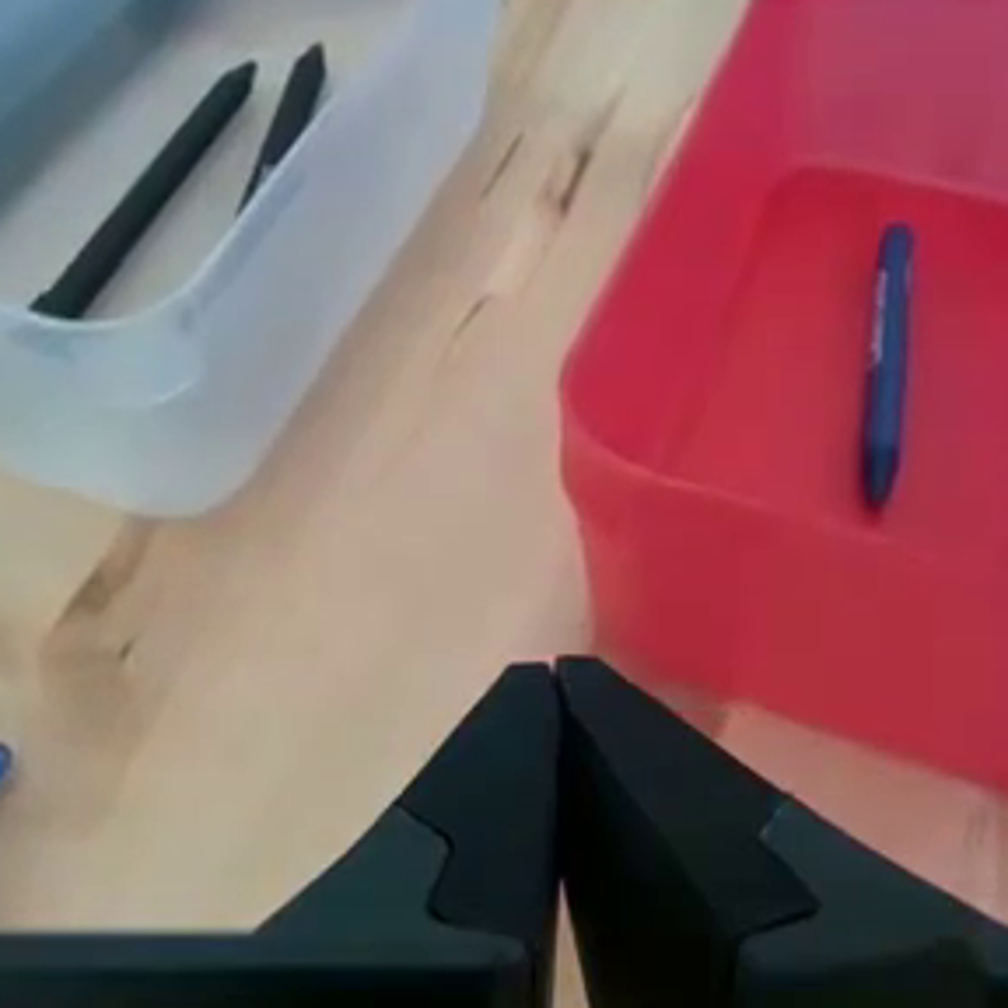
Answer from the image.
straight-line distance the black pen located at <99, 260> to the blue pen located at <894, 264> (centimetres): 19.8
